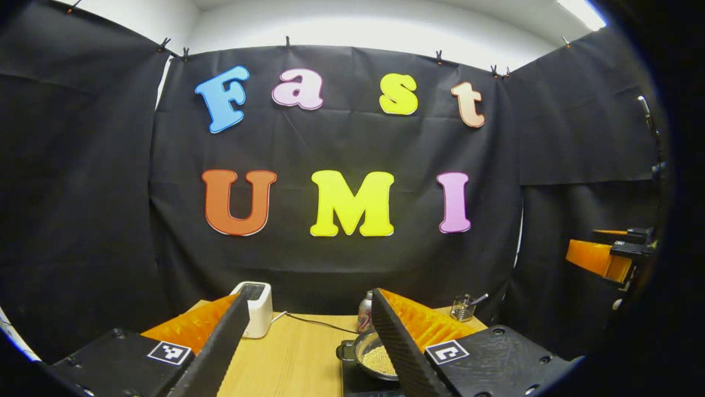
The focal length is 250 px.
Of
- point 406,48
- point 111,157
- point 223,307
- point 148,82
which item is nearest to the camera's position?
point 223,307

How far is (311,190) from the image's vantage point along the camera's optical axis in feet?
3.103

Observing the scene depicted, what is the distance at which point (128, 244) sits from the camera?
60.2 centimetres

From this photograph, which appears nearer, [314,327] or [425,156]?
[314,327]

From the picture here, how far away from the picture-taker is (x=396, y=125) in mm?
993

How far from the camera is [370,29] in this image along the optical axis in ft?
3.549

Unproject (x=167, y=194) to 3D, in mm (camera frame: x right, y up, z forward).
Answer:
(-773, 12, 802)

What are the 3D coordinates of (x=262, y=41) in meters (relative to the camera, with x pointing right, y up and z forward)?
(-0.449, 0.974, 0.985)

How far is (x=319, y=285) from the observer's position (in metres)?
0.916

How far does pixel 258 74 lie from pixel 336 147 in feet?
1.763

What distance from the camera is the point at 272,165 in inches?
36.41

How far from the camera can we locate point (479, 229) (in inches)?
38.53

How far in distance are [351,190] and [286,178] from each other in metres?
0.270

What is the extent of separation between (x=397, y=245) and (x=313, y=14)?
1523 mm

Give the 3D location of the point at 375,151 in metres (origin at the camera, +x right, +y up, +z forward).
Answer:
(0.097, 0.219, 0.985)

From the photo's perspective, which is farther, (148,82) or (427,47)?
(427,47)

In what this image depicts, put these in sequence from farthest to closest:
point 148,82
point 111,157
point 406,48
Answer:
1. point 406,48
2. point 148,82
3. point 111,157

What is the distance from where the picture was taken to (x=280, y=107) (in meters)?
0.923

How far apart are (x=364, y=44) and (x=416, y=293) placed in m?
1.417

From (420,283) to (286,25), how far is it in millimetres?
1682

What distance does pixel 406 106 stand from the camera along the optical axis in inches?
40.01

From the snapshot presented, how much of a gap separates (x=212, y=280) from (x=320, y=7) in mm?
1851

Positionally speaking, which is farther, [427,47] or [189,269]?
[427,47]
